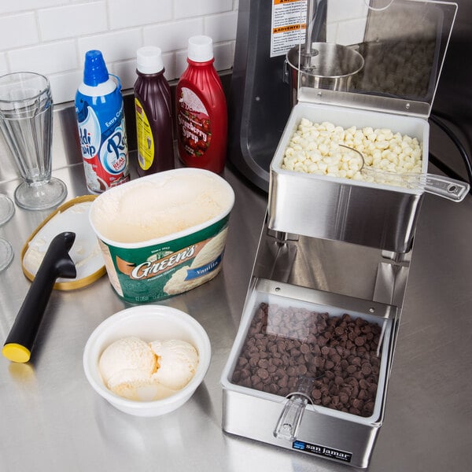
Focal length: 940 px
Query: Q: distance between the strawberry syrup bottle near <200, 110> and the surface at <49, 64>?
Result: 24.2 cm
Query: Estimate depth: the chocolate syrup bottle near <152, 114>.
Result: 141.7 cm
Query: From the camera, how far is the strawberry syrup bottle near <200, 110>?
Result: 143.8 cm
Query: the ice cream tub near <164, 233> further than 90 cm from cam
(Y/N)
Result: Y
